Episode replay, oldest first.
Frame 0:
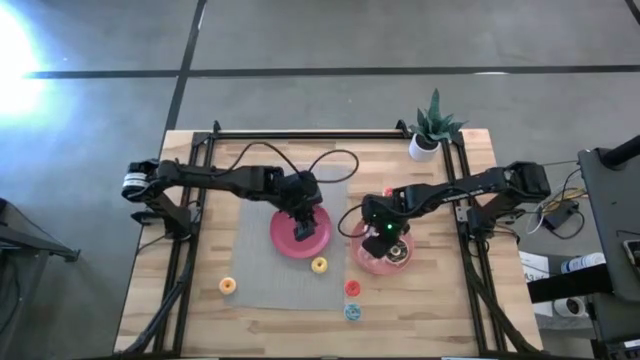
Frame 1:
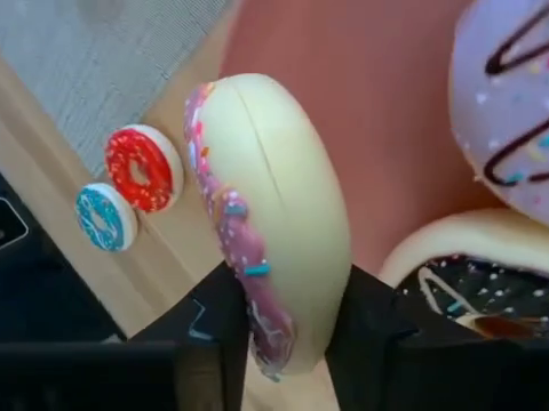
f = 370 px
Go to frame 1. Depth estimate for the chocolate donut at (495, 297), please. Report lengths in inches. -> 4.0 in
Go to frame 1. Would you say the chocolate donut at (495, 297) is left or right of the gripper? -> right
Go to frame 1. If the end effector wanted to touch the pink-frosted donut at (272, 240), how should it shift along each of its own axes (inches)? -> 0.3 in left, 0.9 in up, 1.2 in back
